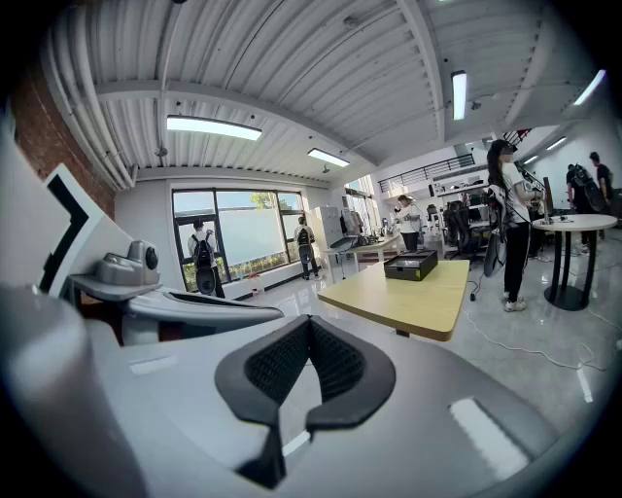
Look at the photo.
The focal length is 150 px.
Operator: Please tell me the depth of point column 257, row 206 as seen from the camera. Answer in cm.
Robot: 741.3 centimeters or so.
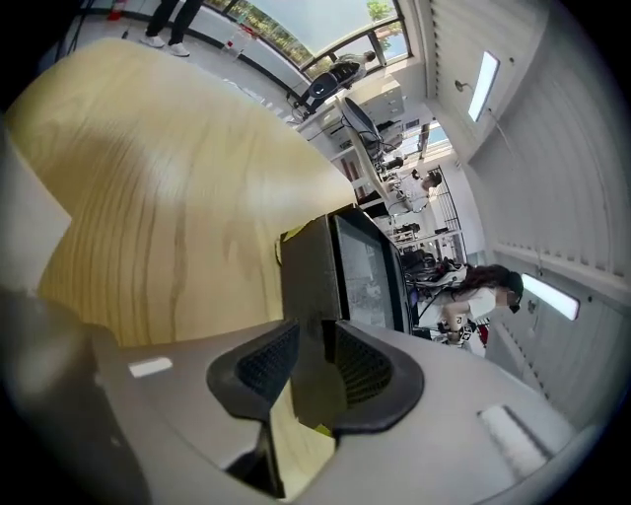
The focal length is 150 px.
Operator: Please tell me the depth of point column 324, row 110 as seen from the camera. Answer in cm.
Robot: 270.4 centimeters or so.
